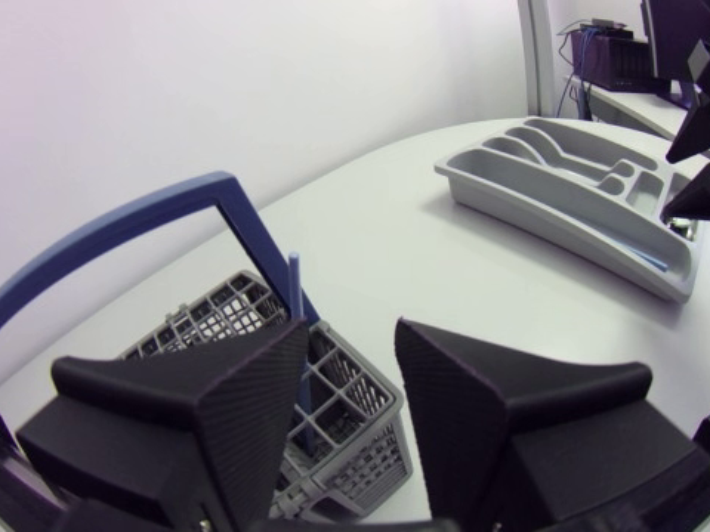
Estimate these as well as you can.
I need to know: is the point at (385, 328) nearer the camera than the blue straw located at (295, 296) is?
Nope.
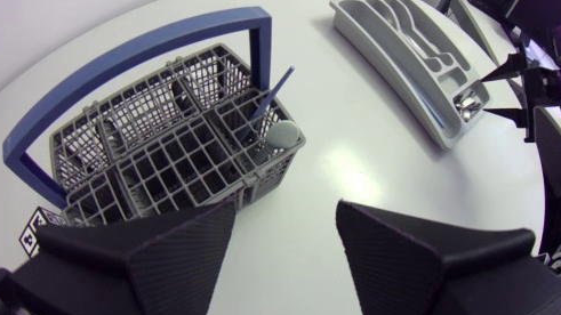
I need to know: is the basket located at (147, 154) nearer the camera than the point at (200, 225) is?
Nope.
